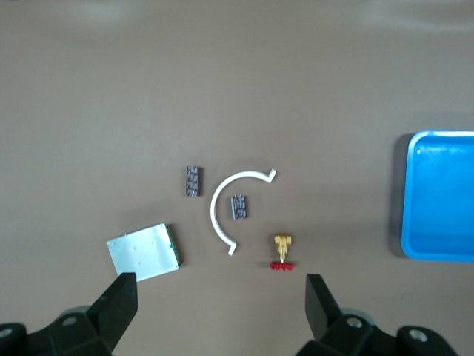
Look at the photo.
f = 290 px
the white curved clip left/right from fingers ... right 2 inches
the white curved clip distance along gripper axis ... 17 inches
